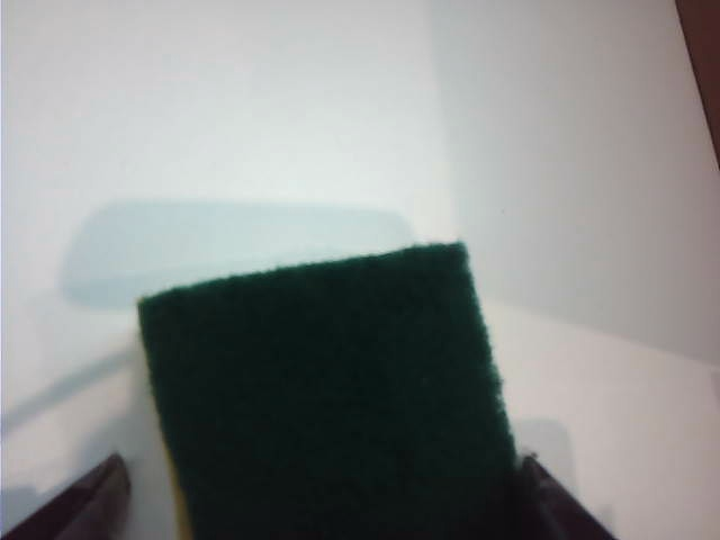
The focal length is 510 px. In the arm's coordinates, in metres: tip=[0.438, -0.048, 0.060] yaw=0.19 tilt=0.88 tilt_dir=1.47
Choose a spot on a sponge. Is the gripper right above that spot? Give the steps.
Sponge: at (327, 394)
Spot straight below the gripper: (319, 475)
Gap right in the picture ≈ 0.000 m
Gap up in the picture ≈ 0.014 m
Picture right, in the arm's axes = (cos(yaw), sin(yaw)) = (cos(0.19), sin(0.19)) = (0.982, 0.189)
Picture up, in the arm's axes = (-sin(yaw), cos(yaw)) = (-0.189, 0.982)
Move = gap right × picture right + gap up × picture up = 0.000 × (0.982, 0.189) + 0.014 × (-0.189, 0.982) = (-0.003, 0.014) m
Goal = tip + move = (0.438, -0.048) + (-0.003, 0.014) = (0.435, -0.034) m
Distance to move = √((-0.003)² + 0.014²) = 0.014 m
Lined up (within 0.02 m)? 0.014 < 0.02, so yes
